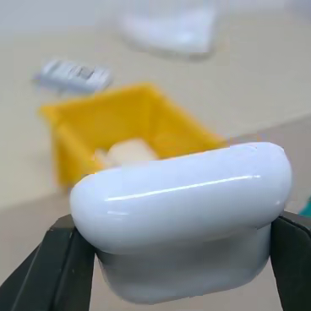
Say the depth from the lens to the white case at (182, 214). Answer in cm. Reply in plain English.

The white case at (182, 214) appears at a camera distance of 7.4 cm.

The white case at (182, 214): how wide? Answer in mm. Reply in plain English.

To grasp the white case at (182, 214), the gripper must open about 46 mm.

